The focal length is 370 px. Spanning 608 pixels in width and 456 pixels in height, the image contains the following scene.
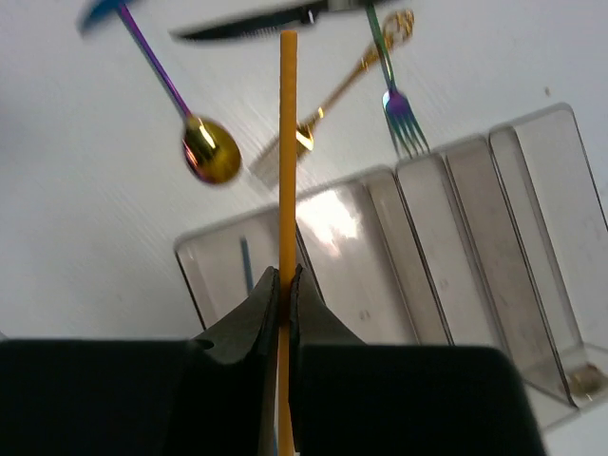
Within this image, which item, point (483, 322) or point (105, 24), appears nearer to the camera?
point (105, 24)

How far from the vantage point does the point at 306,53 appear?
308mm

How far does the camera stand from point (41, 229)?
10.86 inches

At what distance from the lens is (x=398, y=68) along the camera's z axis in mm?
322

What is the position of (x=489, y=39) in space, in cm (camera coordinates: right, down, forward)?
(16.9, -17.8, 33.6)

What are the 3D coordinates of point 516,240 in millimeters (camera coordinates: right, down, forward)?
(197, 7, 343)

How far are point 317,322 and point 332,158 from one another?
24.1cm

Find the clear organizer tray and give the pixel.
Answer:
[446, 237]

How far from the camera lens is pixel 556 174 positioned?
0.350 metres

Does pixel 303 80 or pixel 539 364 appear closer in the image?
pixel 303 80

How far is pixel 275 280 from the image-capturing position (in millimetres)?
124

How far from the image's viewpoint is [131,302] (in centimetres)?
28.7

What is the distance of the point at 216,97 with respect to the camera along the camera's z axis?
29.6cm

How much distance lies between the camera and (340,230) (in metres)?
0.315

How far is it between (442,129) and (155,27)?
0.828 feet

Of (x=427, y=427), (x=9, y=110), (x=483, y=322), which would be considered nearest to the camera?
(x=427, y=427)

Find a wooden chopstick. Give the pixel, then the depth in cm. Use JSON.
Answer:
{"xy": [287, 142], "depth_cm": 11.6}

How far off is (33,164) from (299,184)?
20.1 cm

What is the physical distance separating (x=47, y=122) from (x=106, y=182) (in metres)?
0.061
